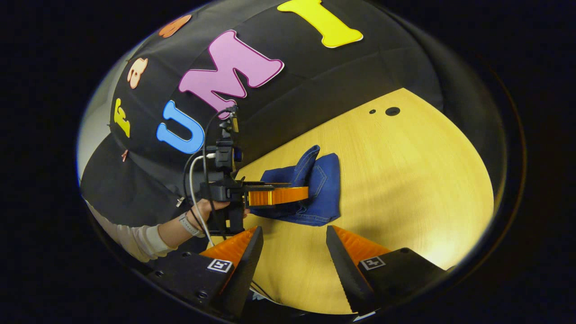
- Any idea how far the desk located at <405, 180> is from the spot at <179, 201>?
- Approx. 130.8 cm
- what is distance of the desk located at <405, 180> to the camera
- Approx. 22.7 cm
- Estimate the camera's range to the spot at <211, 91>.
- Approx. 41.4 cm
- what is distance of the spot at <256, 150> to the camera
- Approx. 71.0 cm
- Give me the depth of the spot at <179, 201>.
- Approx. 86.5 cm
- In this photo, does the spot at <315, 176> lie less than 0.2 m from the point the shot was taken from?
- Nope
